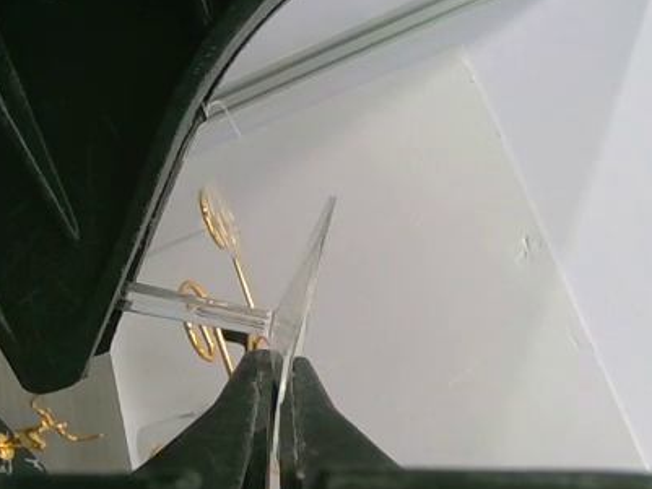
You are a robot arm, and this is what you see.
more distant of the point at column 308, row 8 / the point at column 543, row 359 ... point at column 308, row 8
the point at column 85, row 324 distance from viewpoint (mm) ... 126
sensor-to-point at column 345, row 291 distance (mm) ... 823
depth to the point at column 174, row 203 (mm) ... 926
